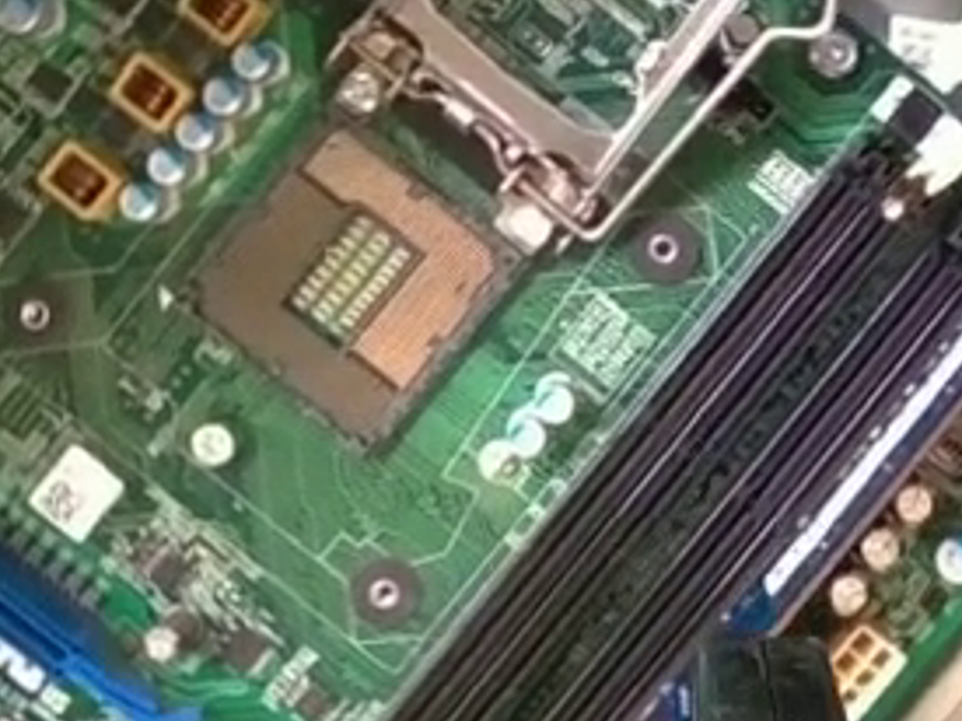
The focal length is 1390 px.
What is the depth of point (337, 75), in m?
0.230
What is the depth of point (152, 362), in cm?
23.3
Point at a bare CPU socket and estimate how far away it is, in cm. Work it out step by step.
Location: (369, 278)
Endpoints: (260, 205), (447, 358)
Apparent size = sqrt((447 - 260)**2 + (358 - 205)**2) = 242 px
Actual size ~ 4.0 cm
Distance from the camera = focal length * actual size / apparent size = 1390 * 4.0 / 242 = 23.0 cm
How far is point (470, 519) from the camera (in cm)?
23.5
